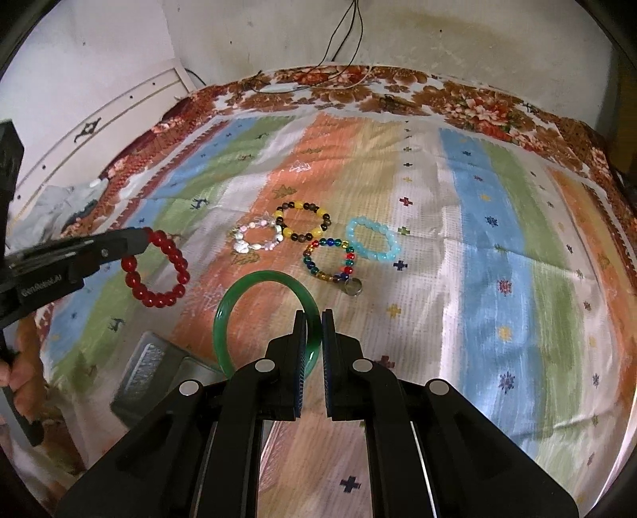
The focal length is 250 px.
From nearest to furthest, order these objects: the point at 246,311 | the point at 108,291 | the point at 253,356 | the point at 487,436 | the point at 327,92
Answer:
the point at 487,436 → the point at 253,356 → the point at 246,311 → the point at 108,291 → the point at 327,92

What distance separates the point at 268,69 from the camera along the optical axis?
0.82 meters

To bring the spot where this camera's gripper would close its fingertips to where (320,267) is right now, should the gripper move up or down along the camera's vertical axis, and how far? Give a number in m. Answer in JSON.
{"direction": "up", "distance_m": 0.030}

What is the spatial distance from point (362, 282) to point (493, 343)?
0.542 ft

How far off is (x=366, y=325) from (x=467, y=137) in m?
0.55

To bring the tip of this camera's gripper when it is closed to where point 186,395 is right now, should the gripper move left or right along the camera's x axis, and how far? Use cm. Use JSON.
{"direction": "left", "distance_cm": 4.1}

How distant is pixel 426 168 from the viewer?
38.5cm

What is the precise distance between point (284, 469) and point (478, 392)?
0.626 ft

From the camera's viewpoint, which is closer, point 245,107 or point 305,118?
point 305,118

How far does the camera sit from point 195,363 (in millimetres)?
212

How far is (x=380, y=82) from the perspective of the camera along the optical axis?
2.215ft

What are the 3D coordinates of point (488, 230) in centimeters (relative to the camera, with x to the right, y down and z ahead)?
(24.6, -4.5, 28.8)

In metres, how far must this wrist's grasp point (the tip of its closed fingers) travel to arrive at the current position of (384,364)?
0.12

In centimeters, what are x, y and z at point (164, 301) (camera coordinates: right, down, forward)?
(-12.1, 3.1, 16.4)

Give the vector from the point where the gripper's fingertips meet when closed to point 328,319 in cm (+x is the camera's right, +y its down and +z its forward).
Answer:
(0.4, -1.0, -1.9)

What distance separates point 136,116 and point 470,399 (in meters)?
1.30

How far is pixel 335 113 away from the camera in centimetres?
57.5

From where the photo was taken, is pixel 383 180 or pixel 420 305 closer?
pixel 420 305

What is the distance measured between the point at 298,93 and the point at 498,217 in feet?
2.44

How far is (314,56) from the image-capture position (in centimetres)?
73.7

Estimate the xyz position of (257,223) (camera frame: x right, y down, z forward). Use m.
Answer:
(-0.086, -0.054, 0.340)

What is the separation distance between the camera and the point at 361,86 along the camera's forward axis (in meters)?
0.67

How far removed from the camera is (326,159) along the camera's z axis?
431mm

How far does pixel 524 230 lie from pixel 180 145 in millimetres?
857

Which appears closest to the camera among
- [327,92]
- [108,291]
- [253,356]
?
[253,356]

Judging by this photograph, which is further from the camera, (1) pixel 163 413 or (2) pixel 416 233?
(2) pixel 416 233

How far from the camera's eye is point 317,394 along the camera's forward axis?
196 millimetres
